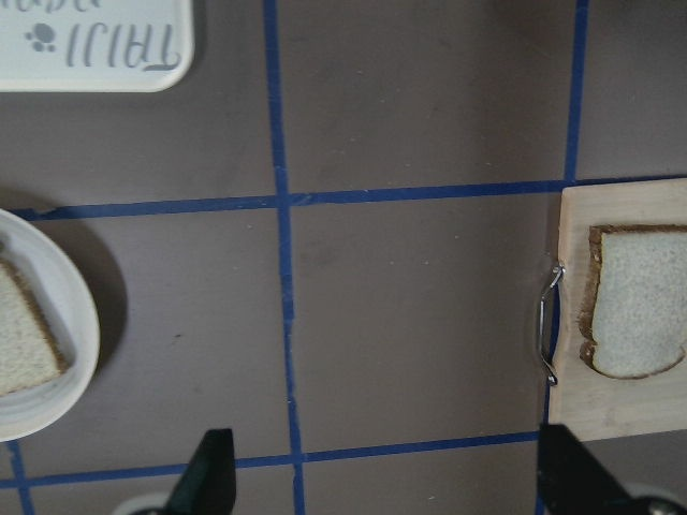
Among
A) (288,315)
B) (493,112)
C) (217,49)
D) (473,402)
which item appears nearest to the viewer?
(217,49)

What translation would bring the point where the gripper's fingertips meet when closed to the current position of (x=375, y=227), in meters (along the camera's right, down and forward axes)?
(0.012, -0.082, 0.247)

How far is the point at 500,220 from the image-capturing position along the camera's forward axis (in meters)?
0.41

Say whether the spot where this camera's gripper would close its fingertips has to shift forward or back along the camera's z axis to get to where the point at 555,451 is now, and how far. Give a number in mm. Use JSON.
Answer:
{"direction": "back", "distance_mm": 27}

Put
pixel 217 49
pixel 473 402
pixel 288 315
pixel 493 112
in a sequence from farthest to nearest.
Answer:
pixel 473 402, pixel 288 315, pixel 493 112, pixel 217 49

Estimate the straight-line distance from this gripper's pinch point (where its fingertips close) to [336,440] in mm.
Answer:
314

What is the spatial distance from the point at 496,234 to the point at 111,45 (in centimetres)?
32.8

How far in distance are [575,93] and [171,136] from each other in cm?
31.6

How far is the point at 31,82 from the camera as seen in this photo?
1.163 ft

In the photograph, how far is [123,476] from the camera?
0.45m

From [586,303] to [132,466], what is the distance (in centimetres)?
42.1

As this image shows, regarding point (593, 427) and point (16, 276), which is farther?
point (593, 427)

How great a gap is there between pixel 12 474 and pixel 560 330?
0.50 m

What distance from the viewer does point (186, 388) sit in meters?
0.43

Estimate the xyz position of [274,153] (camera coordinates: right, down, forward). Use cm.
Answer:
(-5.5, -8.0, 38.6)

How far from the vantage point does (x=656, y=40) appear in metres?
0.39

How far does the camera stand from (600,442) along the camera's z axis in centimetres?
47.4

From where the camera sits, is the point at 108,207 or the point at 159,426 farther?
the point at 159,426

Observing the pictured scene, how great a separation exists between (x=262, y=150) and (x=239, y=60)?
0.07 metres

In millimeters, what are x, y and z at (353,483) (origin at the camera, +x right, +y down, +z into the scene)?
(7, 212, 468)

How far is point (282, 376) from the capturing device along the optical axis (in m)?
0.43

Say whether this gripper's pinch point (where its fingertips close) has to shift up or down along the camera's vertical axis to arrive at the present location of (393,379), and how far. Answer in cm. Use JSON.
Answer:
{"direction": "down", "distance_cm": 5.1}

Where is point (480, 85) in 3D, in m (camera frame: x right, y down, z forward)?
(0.104, -0.133, 0.385)

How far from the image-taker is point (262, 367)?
0.43 m

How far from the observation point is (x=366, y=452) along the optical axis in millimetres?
460

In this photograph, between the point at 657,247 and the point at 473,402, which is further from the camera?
the point at 473,402

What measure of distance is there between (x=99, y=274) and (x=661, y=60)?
0.48 m
